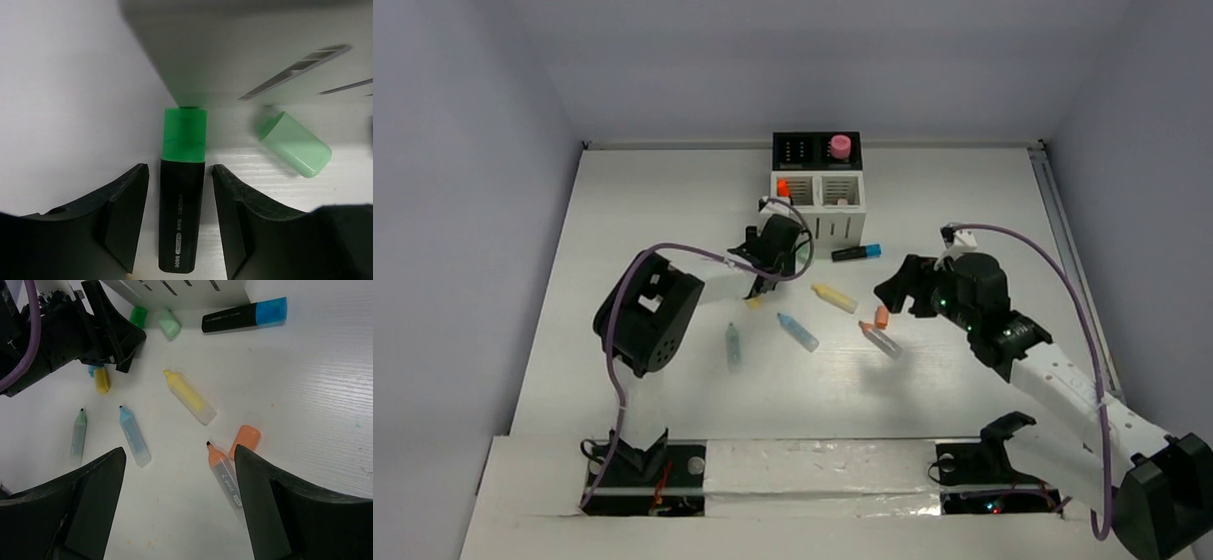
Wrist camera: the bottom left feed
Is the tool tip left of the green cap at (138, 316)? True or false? false
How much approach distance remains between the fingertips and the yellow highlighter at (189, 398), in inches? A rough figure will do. around 5 in
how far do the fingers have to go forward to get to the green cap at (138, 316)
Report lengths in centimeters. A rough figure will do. around 28 cm
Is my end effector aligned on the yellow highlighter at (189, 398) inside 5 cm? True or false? false
